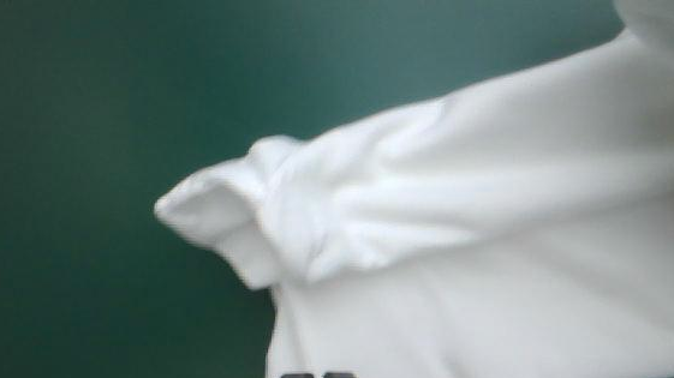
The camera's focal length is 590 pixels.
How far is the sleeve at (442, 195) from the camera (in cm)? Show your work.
True size ≈ 7.3 cm
Edge pixels: (415, 104), (458, 247)
Apparent size = √((458 − 415)² + (247 − 104)²) = 149 px
Distance = focal length × true size / apparent size = 590 × 7.3 / 149 = 28.9 cm
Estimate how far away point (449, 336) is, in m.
0.284
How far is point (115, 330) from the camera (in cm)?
32.4
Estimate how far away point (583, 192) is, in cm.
27.2
